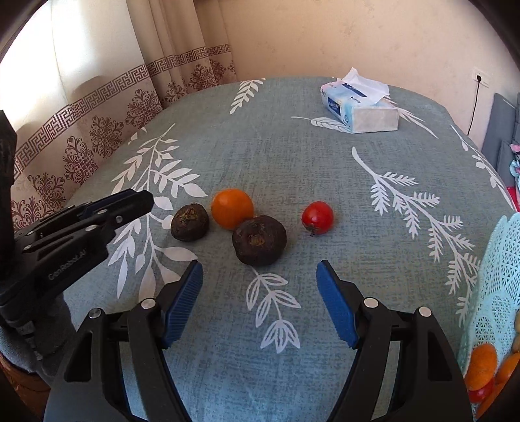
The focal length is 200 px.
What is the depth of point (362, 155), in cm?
21.9
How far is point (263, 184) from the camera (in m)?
0.22
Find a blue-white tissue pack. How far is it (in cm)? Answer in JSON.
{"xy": [354, 100], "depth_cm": 23.1}
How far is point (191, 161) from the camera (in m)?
0.27
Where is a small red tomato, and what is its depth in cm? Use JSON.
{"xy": [318, 216], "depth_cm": 15.5}
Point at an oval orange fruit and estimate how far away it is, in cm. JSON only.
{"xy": [231, 205], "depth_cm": 16.4}
